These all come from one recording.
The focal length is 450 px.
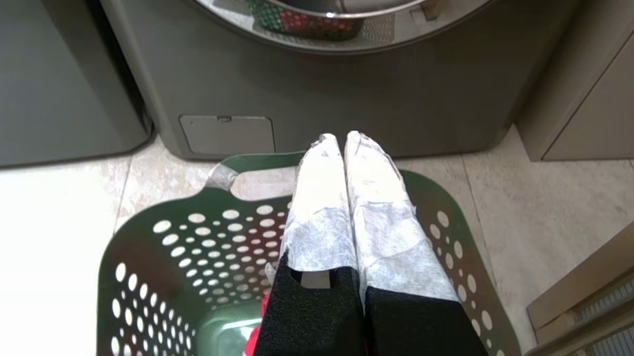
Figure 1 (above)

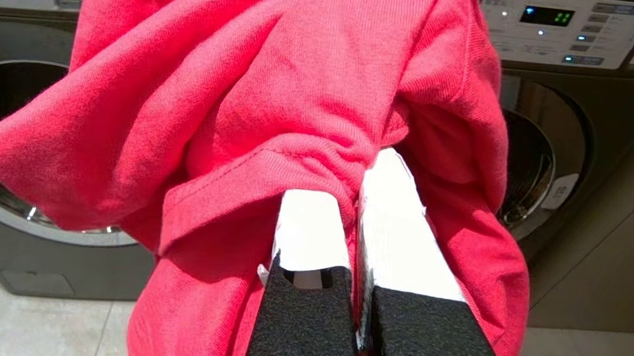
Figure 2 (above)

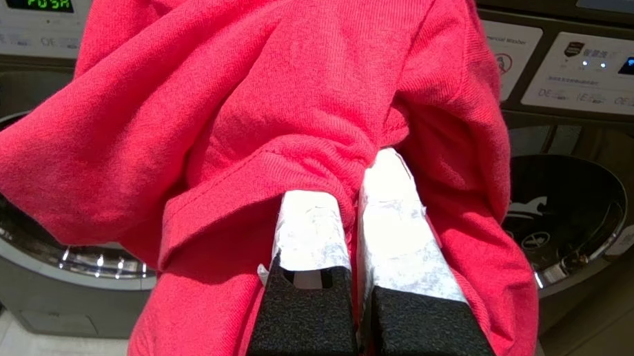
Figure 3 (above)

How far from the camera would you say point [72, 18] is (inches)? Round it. about 19 inches
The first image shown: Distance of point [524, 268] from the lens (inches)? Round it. about 30 inches
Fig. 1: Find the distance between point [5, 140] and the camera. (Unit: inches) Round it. about 31 inches
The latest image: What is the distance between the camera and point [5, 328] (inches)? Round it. about 45 inches
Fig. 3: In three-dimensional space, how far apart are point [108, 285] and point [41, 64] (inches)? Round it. about 21 inches
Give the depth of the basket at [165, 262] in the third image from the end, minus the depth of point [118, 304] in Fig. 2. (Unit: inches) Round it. -27 inches
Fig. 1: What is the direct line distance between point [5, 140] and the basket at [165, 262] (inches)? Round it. about 19 inches
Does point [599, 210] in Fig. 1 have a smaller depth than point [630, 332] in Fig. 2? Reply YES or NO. YES
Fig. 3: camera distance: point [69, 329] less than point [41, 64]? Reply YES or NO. NO
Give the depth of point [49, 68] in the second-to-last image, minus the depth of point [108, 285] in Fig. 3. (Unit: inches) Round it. -10 inches
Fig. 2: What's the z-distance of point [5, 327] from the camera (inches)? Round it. about 45 inches
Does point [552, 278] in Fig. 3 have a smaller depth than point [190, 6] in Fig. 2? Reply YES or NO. NO
